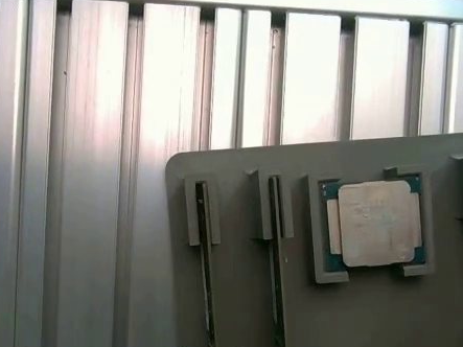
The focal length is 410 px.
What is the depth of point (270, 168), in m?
0.223
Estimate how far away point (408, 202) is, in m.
0.211
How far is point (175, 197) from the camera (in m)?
0.224
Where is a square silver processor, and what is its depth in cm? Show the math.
Location: (373, 215)
Opposite edges: (329, 227), (420, 220)
Apparent size = sqrt((420 - 329)**2 + (227 - 220)**2) = 91 px
True size ~ 4.8 cm
Distance from the camera = focal length * true size / apparent size = 410 * 4.8 / 91 = 21.6 cm
